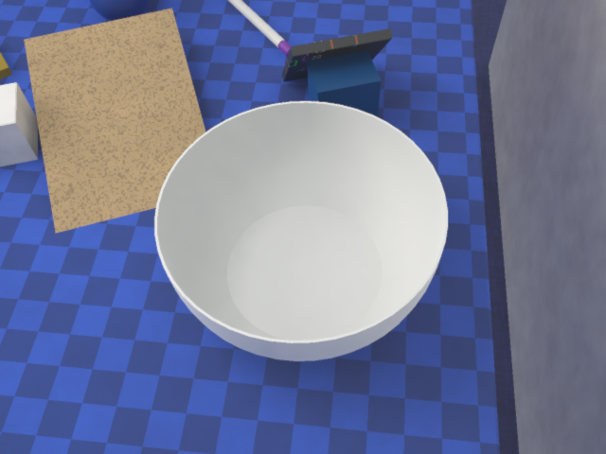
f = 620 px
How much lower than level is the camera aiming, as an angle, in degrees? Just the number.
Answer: 57
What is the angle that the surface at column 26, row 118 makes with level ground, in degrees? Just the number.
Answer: 90
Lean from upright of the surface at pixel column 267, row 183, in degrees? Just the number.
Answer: 37
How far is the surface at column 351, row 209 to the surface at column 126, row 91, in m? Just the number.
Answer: 0.215
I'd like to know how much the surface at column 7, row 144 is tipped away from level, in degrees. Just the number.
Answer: 90
